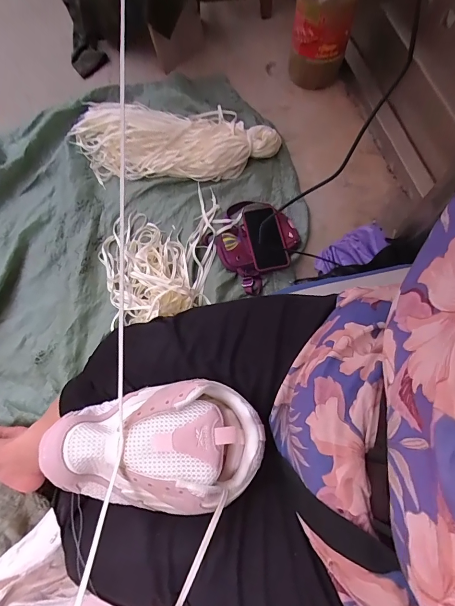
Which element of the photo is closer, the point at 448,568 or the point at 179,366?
the point at 448,568

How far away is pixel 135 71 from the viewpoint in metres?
1.031

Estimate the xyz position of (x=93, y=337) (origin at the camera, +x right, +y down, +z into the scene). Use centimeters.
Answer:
(-30.1, 7.7, 80.9)

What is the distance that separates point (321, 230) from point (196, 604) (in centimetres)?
83.3

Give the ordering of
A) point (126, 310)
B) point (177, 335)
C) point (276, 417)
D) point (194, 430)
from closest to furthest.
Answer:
point (194, 430) → point (276, 417) → point (177, 335) → point (126, 310)

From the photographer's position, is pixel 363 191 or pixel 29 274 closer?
pixel 29 274

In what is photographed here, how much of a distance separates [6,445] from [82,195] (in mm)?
611

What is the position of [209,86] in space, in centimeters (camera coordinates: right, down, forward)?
(-5.7, -66.6, 110.7)

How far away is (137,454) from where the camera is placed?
346 millimetres

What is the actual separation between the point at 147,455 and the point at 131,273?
0.557m

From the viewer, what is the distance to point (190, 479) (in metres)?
0.330

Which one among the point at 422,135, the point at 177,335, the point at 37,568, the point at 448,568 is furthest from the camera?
the point at 422,135

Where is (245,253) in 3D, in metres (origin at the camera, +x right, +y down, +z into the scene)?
(0.042, -0.118, 0.863)

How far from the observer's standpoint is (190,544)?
1.131ft

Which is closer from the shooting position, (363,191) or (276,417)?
(276,417)

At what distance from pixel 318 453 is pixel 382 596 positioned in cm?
10.4

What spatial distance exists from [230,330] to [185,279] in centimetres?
44.3

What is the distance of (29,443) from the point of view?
0.605 metres

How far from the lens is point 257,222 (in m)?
0.881

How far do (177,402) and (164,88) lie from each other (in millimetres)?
1018

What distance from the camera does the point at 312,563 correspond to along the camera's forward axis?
0.331 metres

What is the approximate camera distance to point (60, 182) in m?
0.947

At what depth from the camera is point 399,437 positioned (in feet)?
0.715
